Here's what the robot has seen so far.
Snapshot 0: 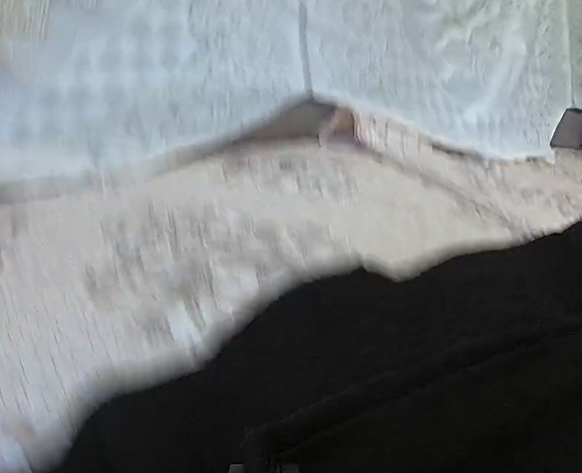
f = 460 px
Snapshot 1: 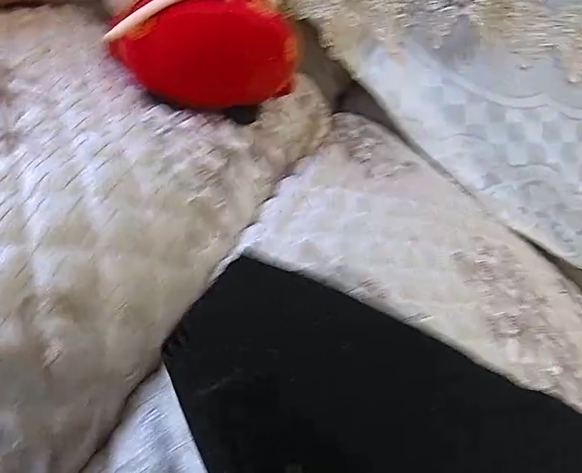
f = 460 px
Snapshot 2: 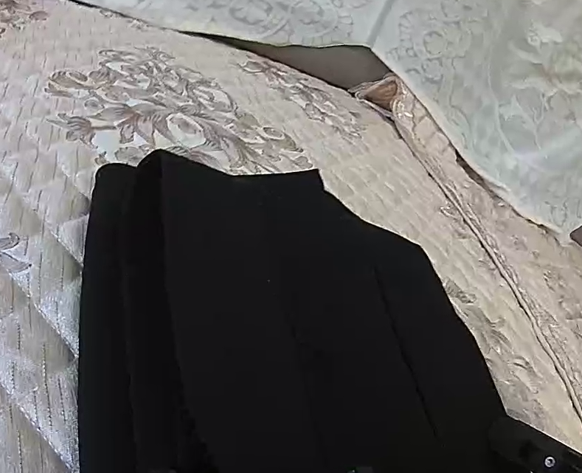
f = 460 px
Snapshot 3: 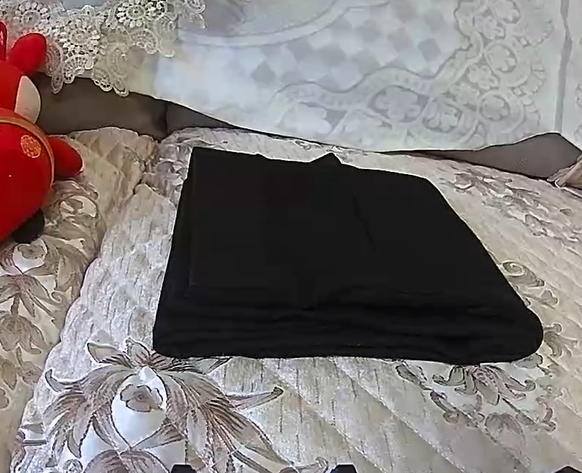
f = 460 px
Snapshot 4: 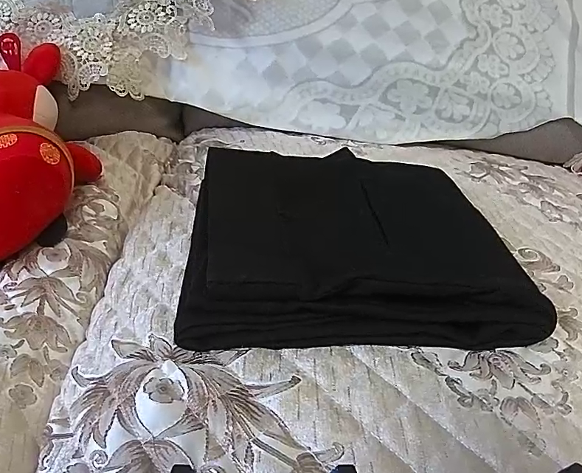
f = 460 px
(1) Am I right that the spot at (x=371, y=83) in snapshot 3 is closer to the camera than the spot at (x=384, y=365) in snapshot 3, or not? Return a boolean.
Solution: False
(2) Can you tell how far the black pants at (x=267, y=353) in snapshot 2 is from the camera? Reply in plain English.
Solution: The picture puts the black pants at (x=267, y=353) in snapshot 2 at a depth of 6.3 inches.
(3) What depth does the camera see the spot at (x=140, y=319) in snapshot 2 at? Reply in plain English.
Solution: The spot at (x=140, y=319) in snapshot 2 sits 5.8 inches from the camera.
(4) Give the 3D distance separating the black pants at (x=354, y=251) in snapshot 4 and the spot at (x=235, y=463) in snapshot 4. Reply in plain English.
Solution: Taking depth into account, the black pants at (x=354, y=251) in snapshot 4 and the spot at (x=235, y=463) in snapshot 4 are 5.3 inches apart.
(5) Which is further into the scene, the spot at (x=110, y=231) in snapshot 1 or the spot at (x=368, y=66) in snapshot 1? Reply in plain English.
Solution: Out of the spot at (x=110, y=231) in snapshot 1 and the spot at (x=368, y=66) in snapshot 1, the one further from the camera is the spot at (x=368, y=66) in snapshot 1.
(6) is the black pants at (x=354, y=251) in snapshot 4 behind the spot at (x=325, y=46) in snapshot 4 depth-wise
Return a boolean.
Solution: False
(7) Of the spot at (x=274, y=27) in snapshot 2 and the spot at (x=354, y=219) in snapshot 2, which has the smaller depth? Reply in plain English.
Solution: Between the spot at (x=274, y=27) in snapshot 2 and the spot at (x=354, y=219) in snapshot 2, the lens is nearest to the spot at (x=354, y=219) in snapshot 2.
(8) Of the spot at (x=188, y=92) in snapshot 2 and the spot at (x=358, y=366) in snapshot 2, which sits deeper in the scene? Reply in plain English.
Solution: Seen from the camera, of the spot at (x=188, y=92) in snapshot 2 and the spot at (x=358, y=366) in snapshot 2 the further one is the spot at (x=188, y=92) in snapshot 2.
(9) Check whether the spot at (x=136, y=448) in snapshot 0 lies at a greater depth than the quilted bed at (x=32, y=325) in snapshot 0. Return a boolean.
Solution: False
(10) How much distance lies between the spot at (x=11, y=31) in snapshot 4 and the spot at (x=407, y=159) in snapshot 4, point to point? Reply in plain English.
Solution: The estimated distance from the spot at (x=407, y=159) in snapshot 4 to the spot at (x=11, y=31) in snapshot 4 is 19.0 inches.
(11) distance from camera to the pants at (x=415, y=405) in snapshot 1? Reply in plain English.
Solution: The distance between the lens and the pants at (x=415, y=405) in snapshot 1 is 7.3 inches.
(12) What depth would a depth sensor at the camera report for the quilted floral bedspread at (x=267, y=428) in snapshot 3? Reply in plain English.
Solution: The camera sees the quilted floral bedspread at (x=267, y=428) in snapshot 3 at a depth of 7.4 inches.
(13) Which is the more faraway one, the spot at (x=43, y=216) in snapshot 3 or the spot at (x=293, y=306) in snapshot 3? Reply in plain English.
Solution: Ranking the spot at (x=43, y=216) in snapshot 3 and the spot at (x=293, y=306) in snapshot 3 by depth, the farther comes out as the spot at (x=43, y=216) in snapshot 3.
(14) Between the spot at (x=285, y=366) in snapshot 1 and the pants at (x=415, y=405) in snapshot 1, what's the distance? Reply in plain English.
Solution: The direct distance between the spot at (x=285, y=366) in snapshot 1 and the pants at (x=415, y=405) in snapshot 1 works out to 2.5 inches.
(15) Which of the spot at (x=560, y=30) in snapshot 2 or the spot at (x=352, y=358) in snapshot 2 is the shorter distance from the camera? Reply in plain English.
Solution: Depth-wise, of the spot at (x=560, y=30) in snapshot 2 and the spot at (x=352, y=358) in snapshot 2, the nearer is the spot at (x=352, y=358) in snapshot 2.
